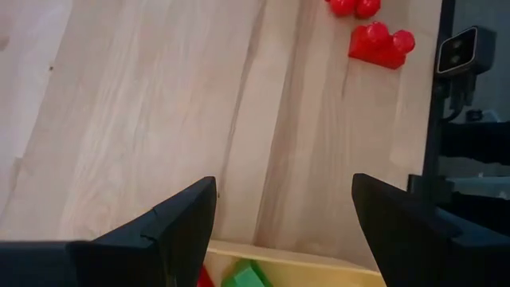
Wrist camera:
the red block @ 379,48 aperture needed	41 millimetres
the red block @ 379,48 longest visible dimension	64 millimetres
